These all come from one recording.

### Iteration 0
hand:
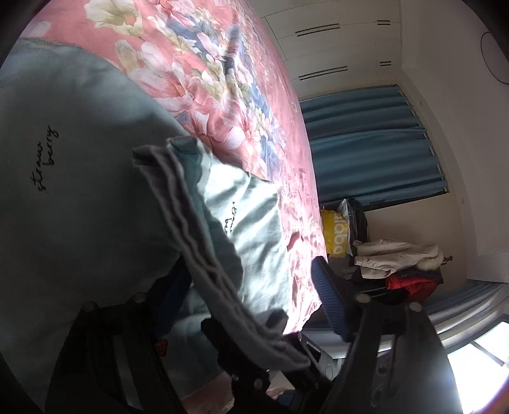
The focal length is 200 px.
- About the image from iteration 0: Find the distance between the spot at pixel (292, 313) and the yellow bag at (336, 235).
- About 1586 millimeters, straight-line.

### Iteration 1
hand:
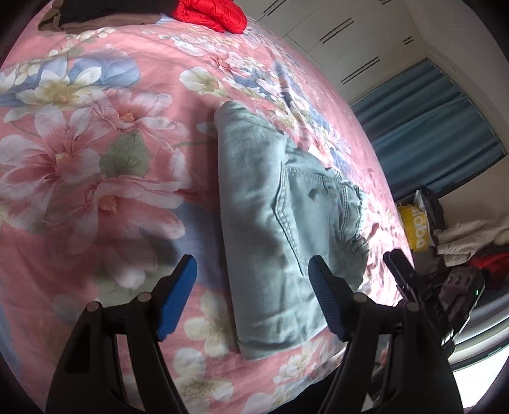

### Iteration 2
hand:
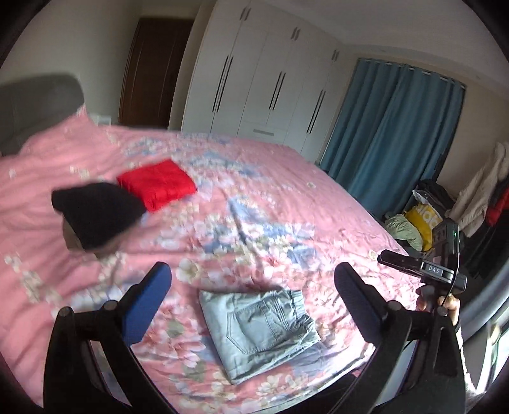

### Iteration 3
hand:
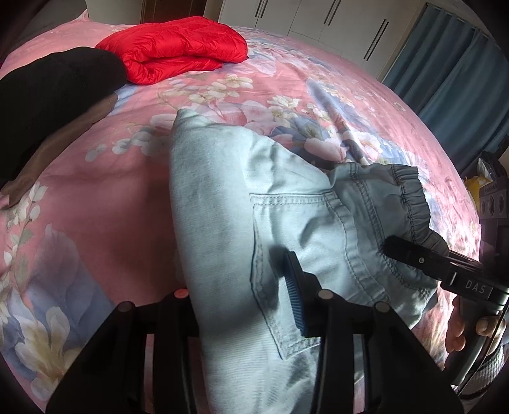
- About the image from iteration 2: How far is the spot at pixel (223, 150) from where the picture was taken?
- The depth is 1278 millimeters.
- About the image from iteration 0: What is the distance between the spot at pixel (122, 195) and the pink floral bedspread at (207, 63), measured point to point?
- roughly 229 millimeters
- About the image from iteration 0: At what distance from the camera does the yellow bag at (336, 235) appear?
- Roughly 1728 millimeters.
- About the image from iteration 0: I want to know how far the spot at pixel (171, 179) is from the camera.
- Close to 88 millimeters.
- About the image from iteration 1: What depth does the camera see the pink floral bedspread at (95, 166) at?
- Close to 101 millimeters.
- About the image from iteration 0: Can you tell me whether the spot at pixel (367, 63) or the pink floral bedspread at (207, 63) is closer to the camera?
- Should be the pink floral bedspread at (207, 63).
